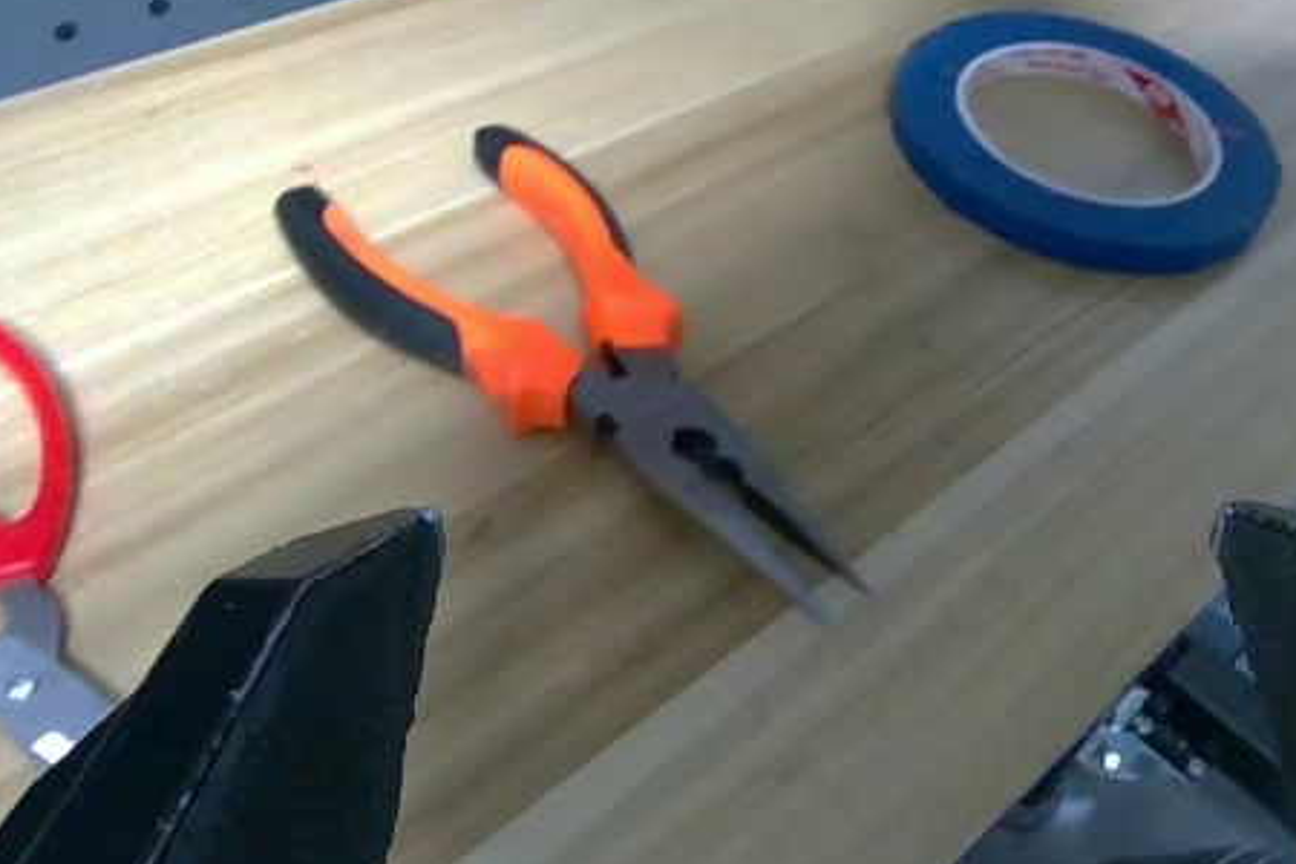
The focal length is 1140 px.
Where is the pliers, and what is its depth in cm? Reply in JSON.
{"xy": [623, 396], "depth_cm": 23.2}
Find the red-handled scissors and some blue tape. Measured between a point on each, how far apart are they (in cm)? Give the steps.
Red-handled scissors: at (15, 684), depth ≈ 18.9 cm
Blue tape: at (1185, 231), depth ≈ 29.8 cm
Offset in the image plane ≈ 25.8 cm
Depth offset = 29.8 - 18.9 = 10.9 cm
Straight-line distance = sqrt(offset in the image plane^2 + depth offset^2) = sqrt(25.8^2 + 10.9^2) = 28.0 cm
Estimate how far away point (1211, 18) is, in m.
0.401
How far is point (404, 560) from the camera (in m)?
0.097
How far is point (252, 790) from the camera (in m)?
0.068
